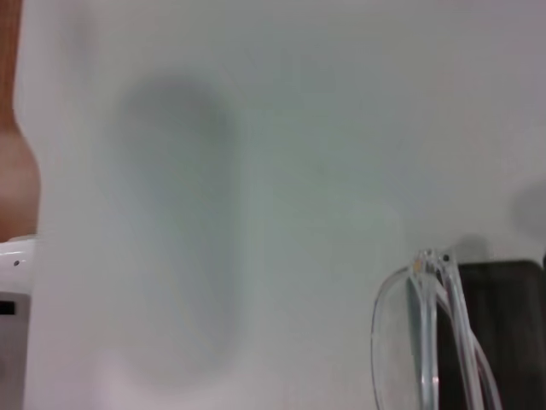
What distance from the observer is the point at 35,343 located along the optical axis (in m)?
0.288

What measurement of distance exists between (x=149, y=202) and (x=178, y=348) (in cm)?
8.4

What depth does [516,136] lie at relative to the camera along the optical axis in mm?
285

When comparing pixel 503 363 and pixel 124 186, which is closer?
pixel 503 363

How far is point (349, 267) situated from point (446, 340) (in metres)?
0.060

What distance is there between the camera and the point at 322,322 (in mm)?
275

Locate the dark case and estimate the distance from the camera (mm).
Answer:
[508,324], 259 mm

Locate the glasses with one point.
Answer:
(426, 342)

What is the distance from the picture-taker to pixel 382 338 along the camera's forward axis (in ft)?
0.885

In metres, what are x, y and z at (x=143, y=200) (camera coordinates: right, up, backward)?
(-0.079, 0.004, -0.301)

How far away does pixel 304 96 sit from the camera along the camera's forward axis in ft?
0.999

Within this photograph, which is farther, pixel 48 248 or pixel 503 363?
pixel 48 248

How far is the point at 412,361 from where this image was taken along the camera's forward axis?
26.6 cm

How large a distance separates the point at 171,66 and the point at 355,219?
147 mm

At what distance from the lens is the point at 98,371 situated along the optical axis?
0.281 m

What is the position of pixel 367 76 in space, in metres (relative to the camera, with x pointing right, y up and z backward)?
(0.052, 0.076, -0.303)

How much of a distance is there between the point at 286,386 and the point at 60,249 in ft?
0.490

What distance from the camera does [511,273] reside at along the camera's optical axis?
0.267 metres
